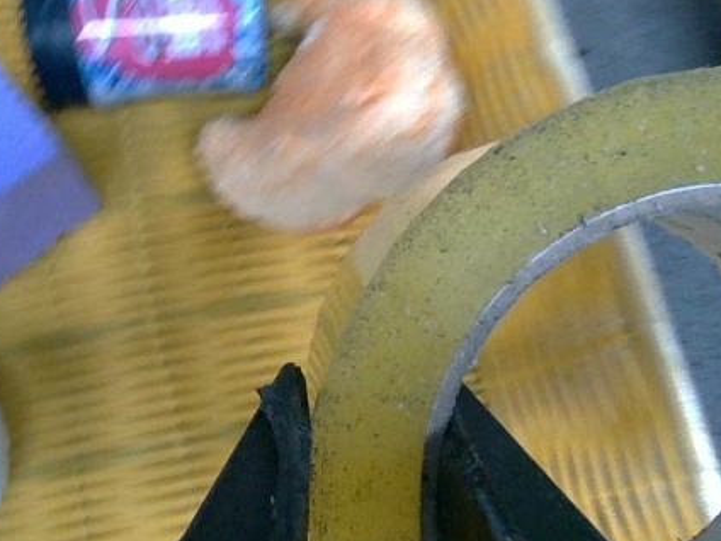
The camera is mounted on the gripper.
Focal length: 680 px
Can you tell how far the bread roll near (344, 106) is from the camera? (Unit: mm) 209 mm
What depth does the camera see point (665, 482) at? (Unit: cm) 20.2 cm
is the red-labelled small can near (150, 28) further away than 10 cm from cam yep
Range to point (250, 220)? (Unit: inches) 9.8 in
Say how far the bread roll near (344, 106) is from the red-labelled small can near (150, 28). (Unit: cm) 6.8 cm
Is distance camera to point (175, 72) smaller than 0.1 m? nope
